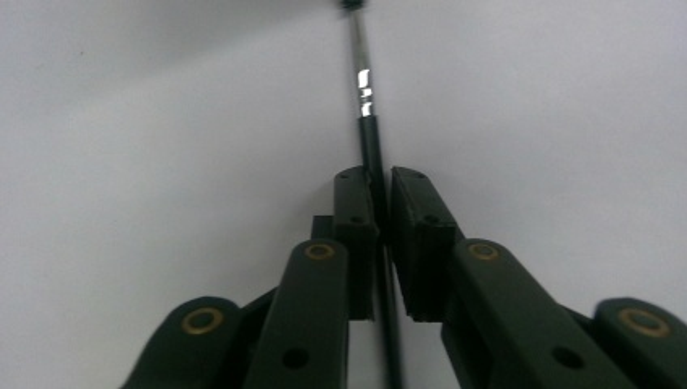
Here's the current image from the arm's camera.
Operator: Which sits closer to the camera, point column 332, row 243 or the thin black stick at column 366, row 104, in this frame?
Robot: Point column 332, row 243
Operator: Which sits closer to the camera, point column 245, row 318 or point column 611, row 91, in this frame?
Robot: Point column 245, row 318
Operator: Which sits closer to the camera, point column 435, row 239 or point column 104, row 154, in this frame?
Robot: Point column 435, row 239
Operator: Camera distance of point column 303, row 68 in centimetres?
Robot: 10.6 centimetres
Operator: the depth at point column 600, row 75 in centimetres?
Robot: 10.6 centimetres
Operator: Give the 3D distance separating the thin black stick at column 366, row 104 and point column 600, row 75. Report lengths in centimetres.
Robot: 7.1 centimetres
